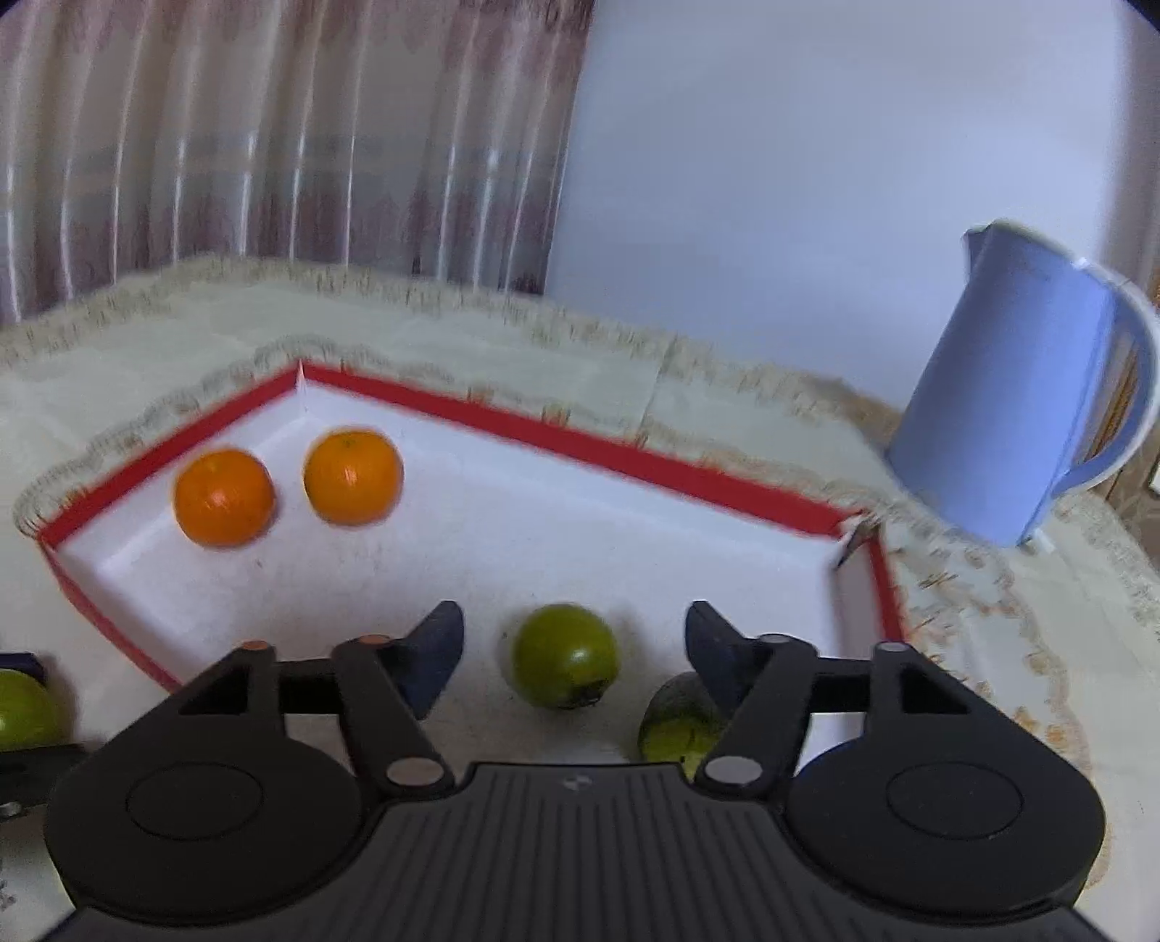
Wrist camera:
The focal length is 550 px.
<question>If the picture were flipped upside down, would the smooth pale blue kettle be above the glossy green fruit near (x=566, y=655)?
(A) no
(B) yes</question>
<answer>A</answer>
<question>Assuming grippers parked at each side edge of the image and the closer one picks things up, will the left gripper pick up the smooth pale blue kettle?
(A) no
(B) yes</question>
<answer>A</answer>
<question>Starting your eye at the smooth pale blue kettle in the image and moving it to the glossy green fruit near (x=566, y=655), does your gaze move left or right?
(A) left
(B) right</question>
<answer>A</answer>
